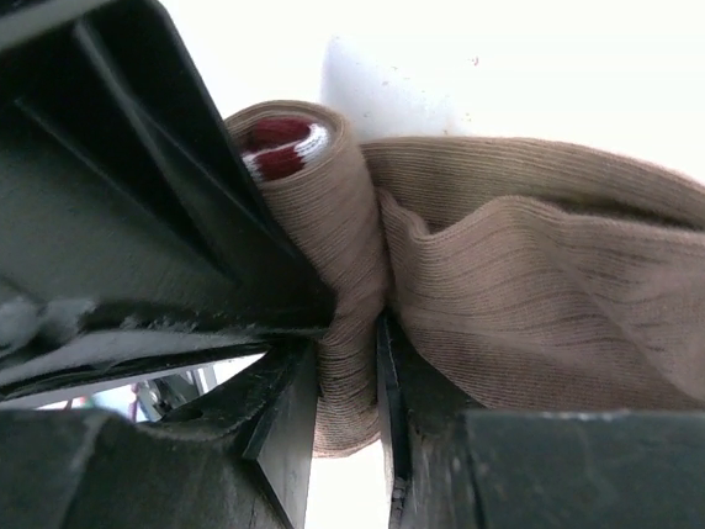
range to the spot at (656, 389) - 104 mm.
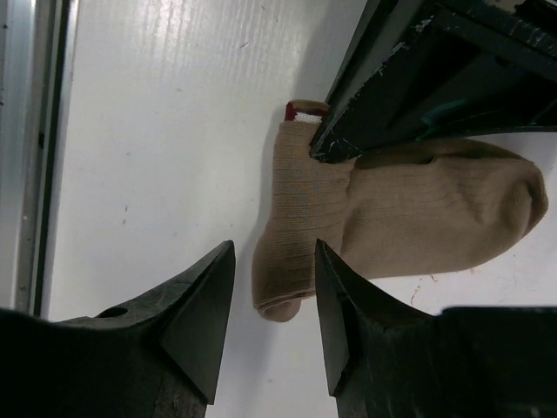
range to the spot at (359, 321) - 68 mm.
